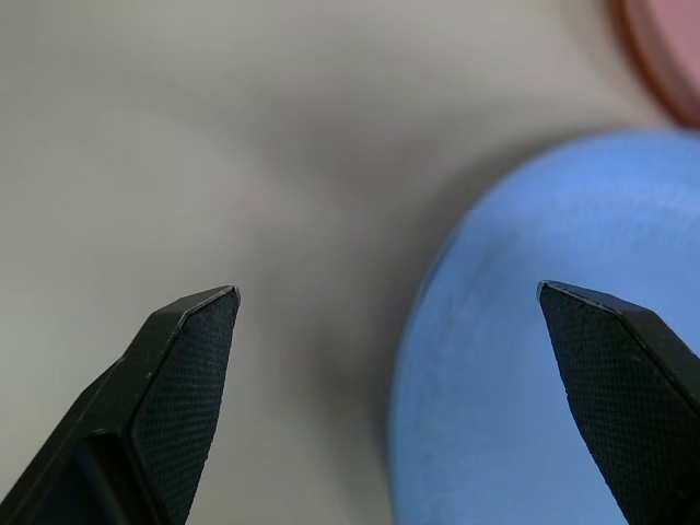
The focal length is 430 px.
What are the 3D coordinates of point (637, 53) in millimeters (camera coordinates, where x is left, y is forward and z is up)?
(-128, 187, 92)

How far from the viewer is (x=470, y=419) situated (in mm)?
141

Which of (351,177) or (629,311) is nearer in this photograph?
(629,311)

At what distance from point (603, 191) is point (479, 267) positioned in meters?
0.06

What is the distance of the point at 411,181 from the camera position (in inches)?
6.30

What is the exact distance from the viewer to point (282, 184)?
0.15 meters

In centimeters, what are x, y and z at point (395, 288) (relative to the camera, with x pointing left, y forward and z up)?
(-1.7, 14.9, -0.9)

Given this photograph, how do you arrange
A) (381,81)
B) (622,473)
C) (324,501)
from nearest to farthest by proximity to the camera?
(622,473), (324,501), (381,81)

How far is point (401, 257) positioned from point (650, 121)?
13.2 centimetres

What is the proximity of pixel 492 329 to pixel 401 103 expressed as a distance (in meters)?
0.09

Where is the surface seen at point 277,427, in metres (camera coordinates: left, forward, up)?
(0.021, 0.131, -0.050)

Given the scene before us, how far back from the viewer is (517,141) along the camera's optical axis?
6.78 inches

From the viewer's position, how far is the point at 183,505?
0.07 metres

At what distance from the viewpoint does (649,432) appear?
66mm

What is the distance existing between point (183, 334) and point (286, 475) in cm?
7.7

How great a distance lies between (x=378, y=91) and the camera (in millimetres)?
167

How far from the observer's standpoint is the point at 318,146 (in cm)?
15.9

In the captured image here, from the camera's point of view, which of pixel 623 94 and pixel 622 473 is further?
pixel 623 94

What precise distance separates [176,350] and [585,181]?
0.511ft

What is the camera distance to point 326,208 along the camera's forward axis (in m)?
0.15

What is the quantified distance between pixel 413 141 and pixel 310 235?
0.181ft

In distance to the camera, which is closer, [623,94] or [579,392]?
[579,392]

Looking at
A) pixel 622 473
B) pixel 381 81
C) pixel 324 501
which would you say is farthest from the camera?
pixel 381 81
